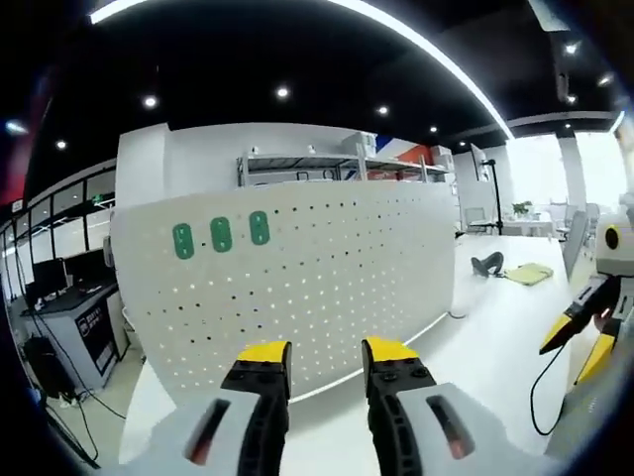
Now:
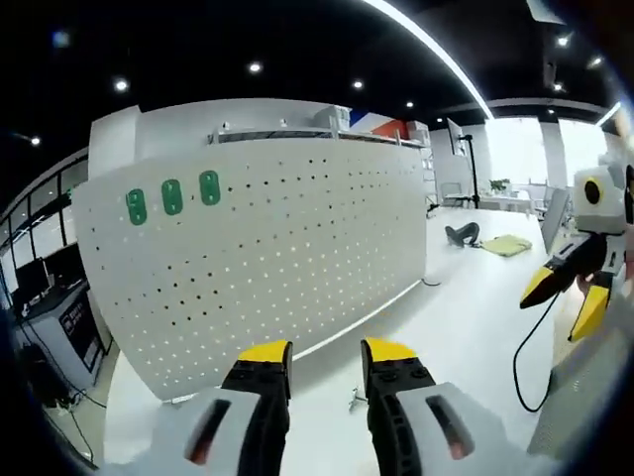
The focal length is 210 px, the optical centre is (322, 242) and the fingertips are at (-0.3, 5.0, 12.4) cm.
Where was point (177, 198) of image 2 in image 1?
[227, 236]
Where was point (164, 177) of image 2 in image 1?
[213, 213]
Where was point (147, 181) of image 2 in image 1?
[194, 217]
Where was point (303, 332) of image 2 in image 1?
[324, 359]
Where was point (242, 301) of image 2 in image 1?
[270, 328]
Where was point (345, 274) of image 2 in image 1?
[370, 302]
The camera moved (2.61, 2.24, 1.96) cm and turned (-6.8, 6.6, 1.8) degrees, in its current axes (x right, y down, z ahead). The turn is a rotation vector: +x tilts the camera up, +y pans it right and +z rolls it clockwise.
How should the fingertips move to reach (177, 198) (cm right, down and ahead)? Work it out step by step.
Match in image 1: (227, 236)
Lens distortion: too large to triangulate
Depth ≈ 21.0 cm
Right of the camera ≈ -17.9 cm
Down from the camera ≈ -5.4 cm
From the fingertips = (right, down, depth) - fingertips = (-17.9, -5.4, 21.0) - (-0.3, 5.0, 12.4) = (-17.6, -10.4, 8.6) cm
If I closed now, would that point be between the fingertips? no
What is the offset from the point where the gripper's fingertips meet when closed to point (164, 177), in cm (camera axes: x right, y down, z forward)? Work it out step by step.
Match in image 1: (213, 213)
Lens distortion: too large to triangulate
Depth ≈ 19.5 cm
Right of the camera ≈ -19.4 cm
Down from the camera ≈ -8.0 cm
From the fingertips = (right, down, depth) - fingertips = (-19.4, -8.0, 19.5) - (-0.3, 5.0, 12.4) = (-19.1, -13.0, 7.1) cm
If I closed now, would that point be between the fingertips? no
